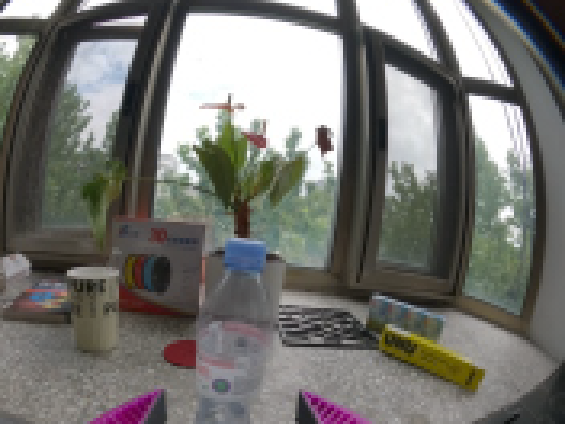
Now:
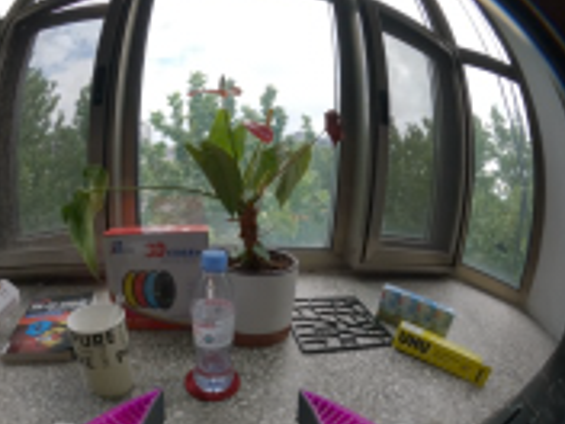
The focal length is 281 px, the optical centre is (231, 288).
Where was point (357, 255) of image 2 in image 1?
[354, 274]
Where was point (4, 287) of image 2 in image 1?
[18, 259]
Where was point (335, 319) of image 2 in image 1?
[323, 324]
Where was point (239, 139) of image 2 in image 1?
[241, 149]
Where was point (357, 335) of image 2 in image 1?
[343, 338]
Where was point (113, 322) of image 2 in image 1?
[107, 275]
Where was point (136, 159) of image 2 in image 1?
[154, 169]
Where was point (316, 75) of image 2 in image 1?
[322, 105]
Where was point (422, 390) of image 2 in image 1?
[405, 386]
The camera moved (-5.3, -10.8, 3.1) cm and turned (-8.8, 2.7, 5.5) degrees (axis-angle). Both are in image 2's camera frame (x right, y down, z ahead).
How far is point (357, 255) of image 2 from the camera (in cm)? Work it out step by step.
In image 1: (354, 274)
Lens distortion: too large to triangulate
Depth ≈ 84.4 cm
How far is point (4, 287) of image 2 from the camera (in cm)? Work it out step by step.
In image 1: (18, 259)
Lens distortion: too large to triangulate
Depth ≈ 51.6 cm
